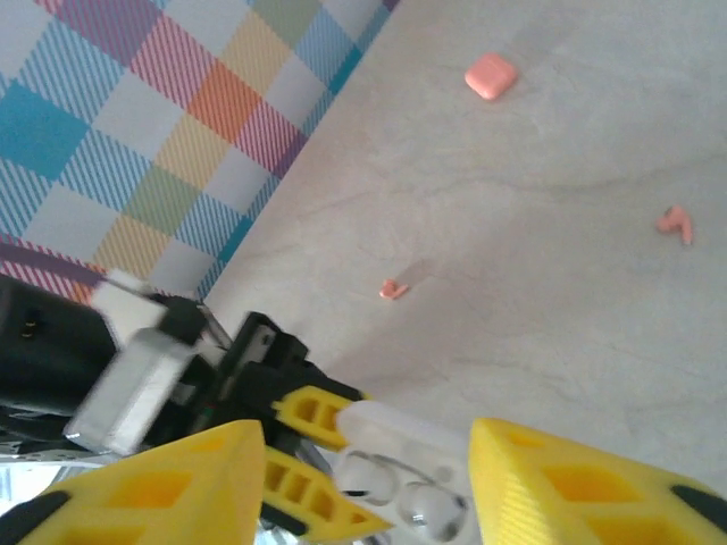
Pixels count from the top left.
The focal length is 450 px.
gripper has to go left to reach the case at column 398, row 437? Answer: nope
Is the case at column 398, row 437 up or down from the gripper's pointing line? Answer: down
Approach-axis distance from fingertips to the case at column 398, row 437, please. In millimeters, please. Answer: 53
